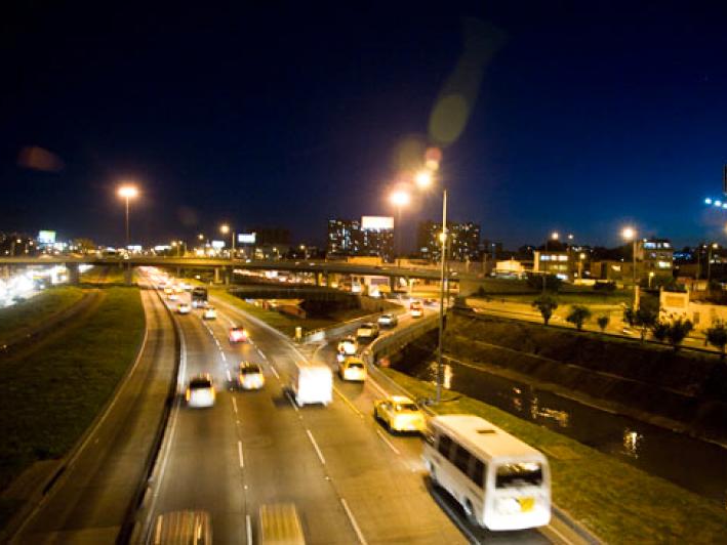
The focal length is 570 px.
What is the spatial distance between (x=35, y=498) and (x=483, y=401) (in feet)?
105

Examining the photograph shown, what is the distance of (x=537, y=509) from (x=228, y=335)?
42.3 meters

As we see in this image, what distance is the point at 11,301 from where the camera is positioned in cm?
7166

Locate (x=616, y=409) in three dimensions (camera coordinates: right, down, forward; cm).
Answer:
(1746, 945, 3873)

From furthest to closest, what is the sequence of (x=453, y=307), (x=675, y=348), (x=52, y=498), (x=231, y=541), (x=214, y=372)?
(x=453, y=307), (x=675, y=348), (x=214, y=372), (x=52, y=498), (x=231, y=541)

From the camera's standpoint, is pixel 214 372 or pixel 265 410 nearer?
pixel 265 410

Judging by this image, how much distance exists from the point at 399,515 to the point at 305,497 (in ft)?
9.26

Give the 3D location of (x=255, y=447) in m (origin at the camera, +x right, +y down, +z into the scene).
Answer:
(-3.88, 6.32, 20.63)

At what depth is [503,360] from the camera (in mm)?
55486

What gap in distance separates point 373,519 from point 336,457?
5017 millimetres

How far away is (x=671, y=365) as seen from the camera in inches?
1608

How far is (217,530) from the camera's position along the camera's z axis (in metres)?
14.1

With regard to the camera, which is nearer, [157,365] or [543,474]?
[543,474]

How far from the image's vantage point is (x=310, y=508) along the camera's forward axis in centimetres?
1539

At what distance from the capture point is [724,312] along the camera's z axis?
4695 cm

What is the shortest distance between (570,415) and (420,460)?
2247 cm

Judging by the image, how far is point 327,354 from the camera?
45.4 metres

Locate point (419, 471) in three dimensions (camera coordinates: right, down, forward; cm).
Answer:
(183, 646, 1835)

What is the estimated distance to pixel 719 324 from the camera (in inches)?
1656

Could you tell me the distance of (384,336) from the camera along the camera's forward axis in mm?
57277

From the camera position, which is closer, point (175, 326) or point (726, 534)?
point (726, 534)

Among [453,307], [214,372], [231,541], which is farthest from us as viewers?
[453,307]

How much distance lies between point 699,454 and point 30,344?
147 feet
